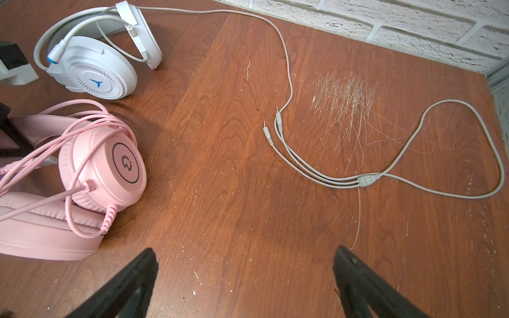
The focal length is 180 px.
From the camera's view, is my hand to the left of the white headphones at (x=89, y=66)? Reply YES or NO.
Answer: NO
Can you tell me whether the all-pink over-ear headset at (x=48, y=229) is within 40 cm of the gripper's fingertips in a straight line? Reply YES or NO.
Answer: YES
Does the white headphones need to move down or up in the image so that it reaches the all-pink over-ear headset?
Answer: down
